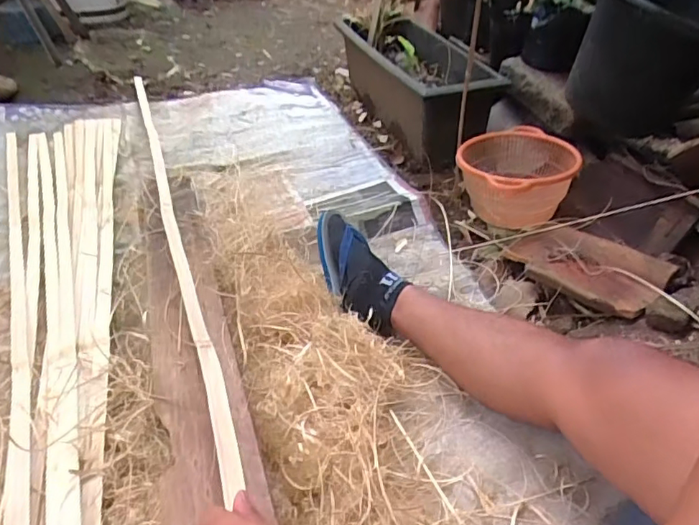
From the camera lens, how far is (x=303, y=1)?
210.2cm

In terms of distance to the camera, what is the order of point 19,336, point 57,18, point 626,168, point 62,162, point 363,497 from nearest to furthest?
point 363,497
point 19,336
point 626,168
point 62,162
point 57,18

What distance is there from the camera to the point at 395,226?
1133 mm

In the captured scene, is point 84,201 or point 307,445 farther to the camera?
point 84,201

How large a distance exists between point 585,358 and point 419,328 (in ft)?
0.971

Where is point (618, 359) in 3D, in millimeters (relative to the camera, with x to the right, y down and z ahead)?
(275, 100, 545)

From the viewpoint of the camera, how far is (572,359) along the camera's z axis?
575mm

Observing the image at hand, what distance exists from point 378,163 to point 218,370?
2.627ft

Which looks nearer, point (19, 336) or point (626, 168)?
point (19, 336)

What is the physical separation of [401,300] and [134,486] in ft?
1.419

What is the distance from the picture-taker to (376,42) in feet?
4.992

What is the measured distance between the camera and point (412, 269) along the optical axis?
1071 millimetres

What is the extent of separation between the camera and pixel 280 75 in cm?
169.7

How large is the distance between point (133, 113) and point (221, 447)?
3.851 ft

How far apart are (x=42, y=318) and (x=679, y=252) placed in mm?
1128

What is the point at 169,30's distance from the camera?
1.929 meters

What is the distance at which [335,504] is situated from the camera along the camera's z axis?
615 mm

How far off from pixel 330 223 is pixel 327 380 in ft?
1.133

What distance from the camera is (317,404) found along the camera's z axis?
2.346 ft

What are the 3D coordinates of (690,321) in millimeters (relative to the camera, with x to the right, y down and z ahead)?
(521, 91, 808)

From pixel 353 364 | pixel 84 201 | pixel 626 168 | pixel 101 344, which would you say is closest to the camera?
pixel 353 364

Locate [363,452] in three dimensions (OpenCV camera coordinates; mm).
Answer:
(18, 229, 662)

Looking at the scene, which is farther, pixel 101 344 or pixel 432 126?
pixel 432 126
